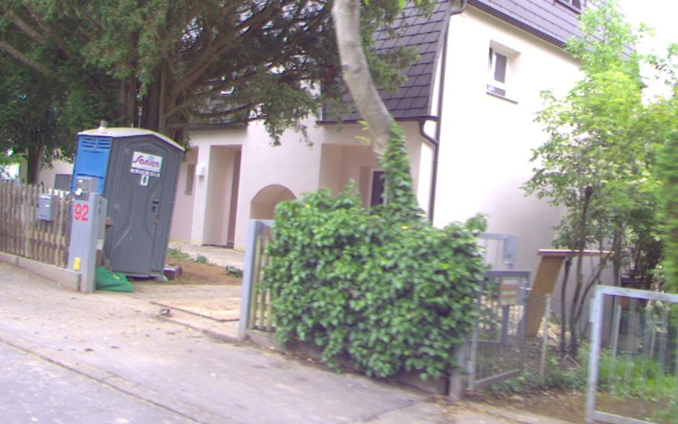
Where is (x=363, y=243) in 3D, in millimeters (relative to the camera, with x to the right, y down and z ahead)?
(235, 268, 6290)

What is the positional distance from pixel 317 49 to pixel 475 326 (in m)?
6.83

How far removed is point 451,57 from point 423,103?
1.37 metres

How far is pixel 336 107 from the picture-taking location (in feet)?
33.2

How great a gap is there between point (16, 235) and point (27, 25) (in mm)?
4890

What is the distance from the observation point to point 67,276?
31.0 feet

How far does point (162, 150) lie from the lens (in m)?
11.2

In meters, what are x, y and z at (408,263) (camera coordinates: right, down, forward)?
(0.59, 0.41, 5.86)

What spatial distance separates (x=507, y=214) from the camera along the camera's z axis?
55.4ft

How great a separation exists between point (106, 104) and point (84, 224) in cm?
297

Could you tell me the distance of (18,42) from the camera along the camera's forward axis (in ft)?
39.5

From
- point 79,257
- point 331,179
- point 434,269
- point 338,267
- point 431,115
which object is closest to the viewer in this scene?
point 434,269

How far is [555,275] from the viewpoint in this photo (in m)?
10.4

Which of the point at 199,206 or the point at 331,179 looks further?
the point at 199,206

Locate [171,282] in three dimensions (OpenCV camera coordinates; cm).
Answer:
(-252, 104, 1131)

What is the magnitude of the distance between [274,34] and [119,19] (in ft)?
12.1

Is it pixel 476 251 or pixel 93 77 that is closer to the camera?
pixel 476 251

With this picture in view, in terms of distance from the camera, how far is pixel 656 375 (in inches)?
448

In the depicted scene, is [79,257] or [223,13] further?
[223,13]

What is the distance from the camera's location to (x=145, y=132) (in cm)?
1287

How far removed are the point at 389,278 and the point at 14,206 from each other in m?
6.31

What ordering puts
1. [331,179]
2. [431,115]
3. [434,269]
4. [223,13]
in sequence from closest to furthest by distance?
[434,269]
[223,13]
[431,115]
[331,179]

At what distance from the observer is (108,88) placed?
12.2 m
